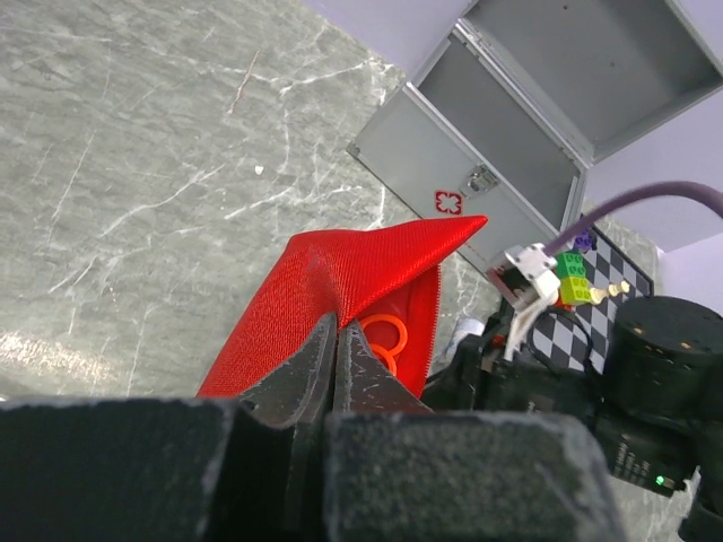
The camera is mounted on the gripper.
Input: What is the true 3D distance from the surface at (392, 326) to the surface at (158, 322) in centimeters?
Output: 21.5 centimetres
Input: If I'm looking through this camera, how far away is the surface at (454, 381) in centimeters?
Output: 31.5 centimetres
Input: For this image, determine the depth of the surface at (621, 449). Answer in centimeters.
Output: 26.7 centimetres
